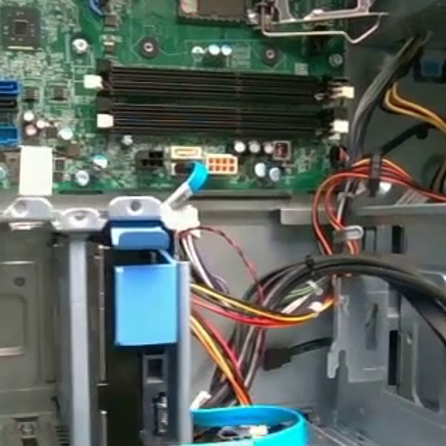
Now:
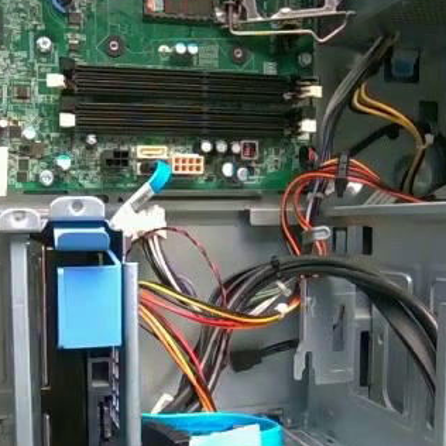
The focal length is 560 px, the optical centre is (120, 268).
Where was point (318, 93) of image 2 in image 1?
[349, 94]
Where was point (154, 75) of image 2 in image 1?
[188, 76]
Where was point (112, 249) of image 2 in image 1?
[167, 247]
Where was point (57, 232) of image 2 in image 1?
[115, 231]
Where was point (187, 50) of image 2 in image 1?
[220, 51]
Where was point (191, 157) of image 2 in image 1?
[224, 157]
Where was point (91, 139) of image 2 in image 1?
[127, 139]
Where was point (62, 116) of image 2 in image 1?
[100, 117]
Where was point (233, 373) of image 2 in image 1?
[263, 371]
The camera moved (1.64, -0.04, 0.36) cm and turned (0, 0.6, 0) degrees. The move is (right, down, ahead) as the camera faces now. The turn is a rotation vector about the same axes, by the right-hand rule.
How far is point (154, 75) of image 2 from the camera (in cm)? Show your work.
Same point in image 1: (188, 76)
Lens distortion: small
With the camera's turn undone = (188, 76) rotated by (0, -0.6, 0) degrees = (182, 76)
Disparity in x = 182 − 154 = 28 px
Pixels from centre = 182 − 120 = 62 px
Depth = (focal length × move right − pixels from centre × move ahead) / disparity = (560 × 1.64 − 62 × 0.36) / 28 = (918.4 − 22.32) / 28 = 896.08 / 28 = 32.0 cm
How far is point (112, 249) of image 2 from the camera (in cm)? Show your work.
Same point in image 1: (167, 247)
Lens distortion: small
With the camera's turn undone = (167, 247) rotated by (0, -0.6, 0) degrees = (161, 247)
Disparity in x = 161 − 112 = 49 px
Pixels from centre = 161 − 120 = 41 px
Depth = (focal length × move right − pixels from centre × move ahead) / disparity = (560 × 1.64 − 41 × 0.36) / 49 = (918.4 − 14.76) / 49 = 903.64 / 49 = 18.4 cm
